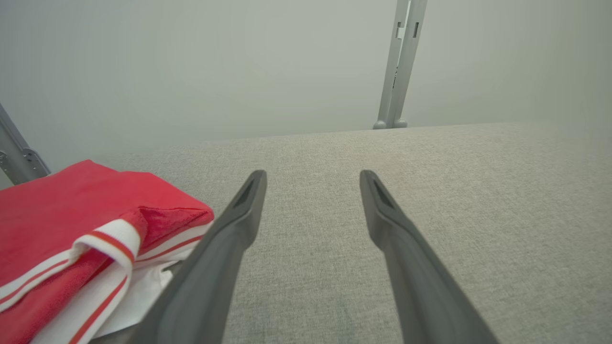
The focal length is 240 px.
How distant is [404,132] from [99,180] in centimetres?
38.0

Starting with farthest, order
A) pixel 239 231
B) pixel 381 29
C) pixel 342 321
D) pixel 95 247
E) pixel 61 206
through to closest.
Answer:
pixel 381 29, pixel 61 206, pixel 342 321, pixel 95 247, pixel 239 231

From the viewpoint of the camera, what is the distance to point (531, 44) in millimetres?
627

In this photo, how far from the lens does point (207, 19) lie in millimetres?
500

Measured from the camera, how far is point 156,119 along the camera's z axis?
599mm

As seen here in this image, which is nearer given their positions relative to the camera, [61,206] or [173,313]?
[173,313]

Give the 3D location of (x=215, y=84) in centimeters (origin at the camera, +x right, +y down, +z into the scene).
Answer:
(-22.0, -19.7, 57.5)

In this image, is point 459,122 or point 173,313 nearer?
point 173,313

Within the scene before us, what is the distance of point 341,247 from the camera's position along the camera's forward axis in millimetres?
178

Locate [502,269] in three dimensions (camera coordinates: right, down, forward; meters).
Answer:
(0.140, 0.075, 0.160)

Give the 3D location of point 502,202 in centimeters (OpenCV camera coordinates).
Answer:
(18.7, 3.6, 21.4)

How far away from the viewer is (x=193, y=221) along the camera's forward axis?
15.6cm

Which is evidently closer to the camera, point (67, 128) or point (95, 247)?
point (95, 247)

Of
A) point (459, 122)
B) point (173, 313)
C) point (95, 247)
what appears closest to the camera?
point (173, 313)

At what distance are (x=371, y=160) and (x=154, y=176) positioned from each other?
0.728ft

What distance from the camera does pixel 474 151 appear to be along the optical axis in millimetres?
295

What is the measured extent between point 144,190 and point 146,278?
62 millimetres

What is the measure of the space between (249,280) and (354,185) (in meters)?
0.132

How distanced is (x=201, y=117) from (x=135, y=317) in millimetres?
554

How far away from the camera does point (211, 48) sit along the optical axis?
0.531 metres

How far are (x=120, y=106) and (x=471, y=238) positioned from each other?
73.5cm

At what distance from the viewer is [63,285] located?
0.359 feet

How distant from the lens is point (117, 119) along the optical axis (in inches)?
22.97
